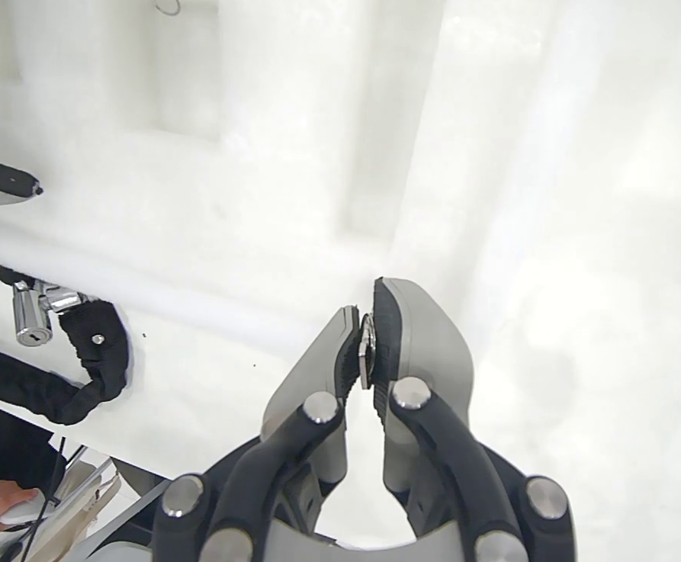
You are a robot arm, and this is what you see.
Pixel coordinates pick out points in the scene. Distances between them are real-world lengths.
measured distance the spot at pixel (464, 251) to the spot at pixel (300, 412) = 14 cm.
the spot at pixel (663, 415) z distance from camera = 20 cm.
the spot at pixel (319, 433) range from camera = 8 cm.
